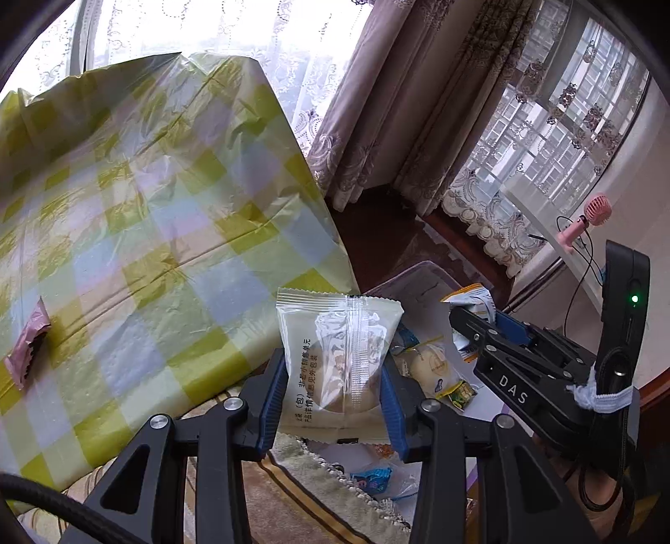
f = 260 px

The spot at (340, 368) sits 10.8 cm from the camera.
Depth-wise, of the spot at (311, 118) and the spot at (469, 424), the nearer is the spot at (469, 424).
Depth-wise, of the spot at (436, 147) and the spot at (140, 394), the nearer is the spot at (140, 394).
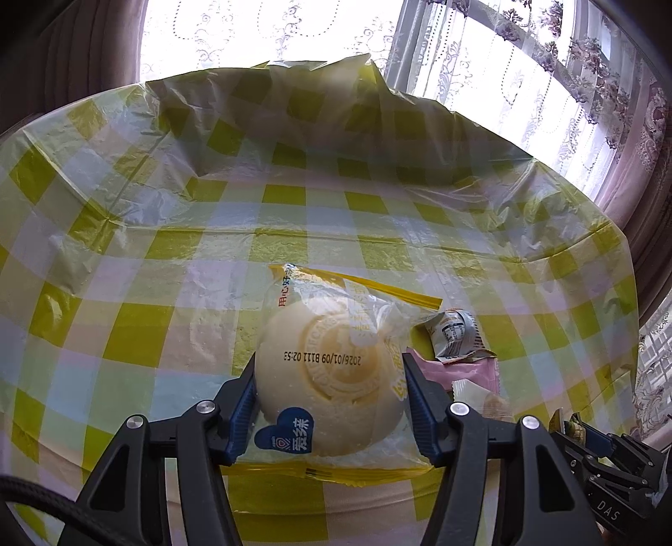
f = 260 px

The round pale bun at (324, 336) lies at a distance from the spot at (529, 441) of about 8.1 cm.
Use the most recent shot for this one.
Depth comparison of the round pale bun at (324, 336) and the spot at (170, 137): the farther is the spot at (170, 137).
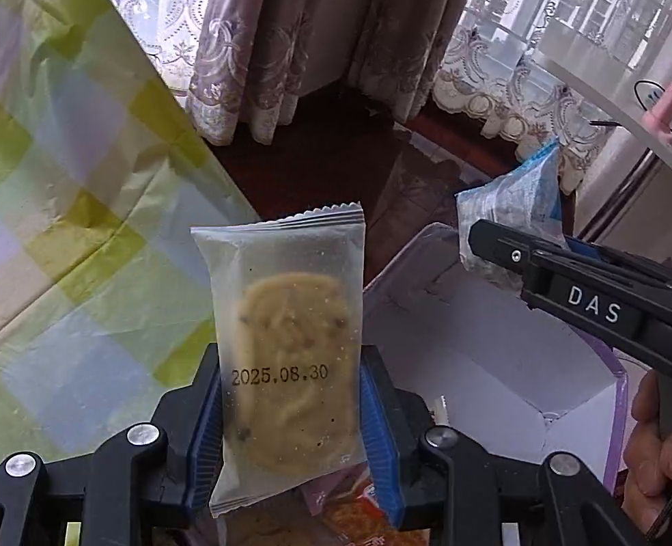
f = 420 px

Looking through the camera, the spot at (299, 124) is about 147.3 cm away.
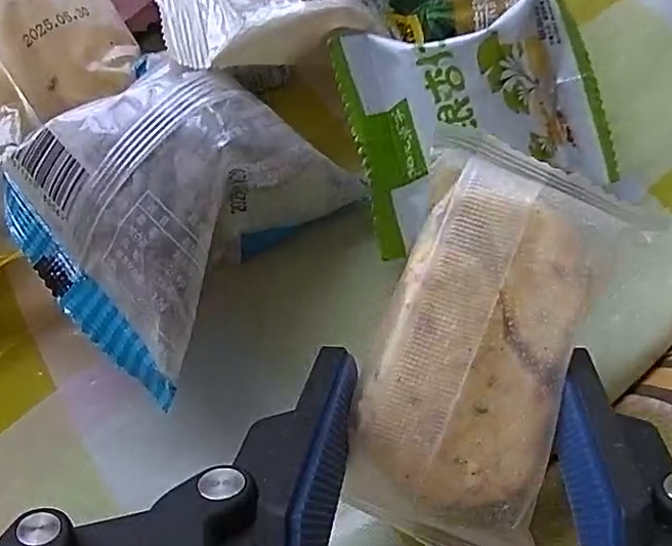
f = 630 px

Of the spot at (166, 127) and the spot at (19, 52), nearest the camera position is the spot at (166, 127).
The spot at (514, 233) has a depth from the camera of 11.2 cm.
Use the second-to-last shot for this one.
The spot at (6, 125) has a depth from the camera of 20.7 cm.
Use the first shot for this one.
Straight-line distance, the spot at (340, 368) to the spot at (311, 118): 118.6 cm.
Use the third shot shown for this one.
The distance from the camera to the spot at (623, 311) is 11.3 cm.
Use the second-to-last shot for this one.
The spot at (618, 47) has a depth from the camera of 116.2 cm.
